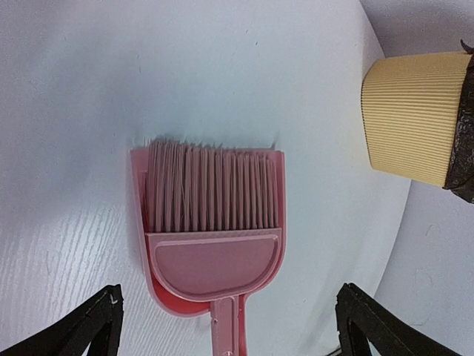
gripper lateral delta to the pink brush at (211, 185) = 1.3 cm to the left
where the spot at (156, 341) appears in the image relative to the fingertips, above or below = below
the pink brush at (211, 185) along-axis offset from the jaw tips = 10.0 cm
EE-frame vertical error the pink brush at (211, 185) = 0.2 cm up
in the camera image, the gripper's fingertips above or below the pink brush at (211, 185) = below
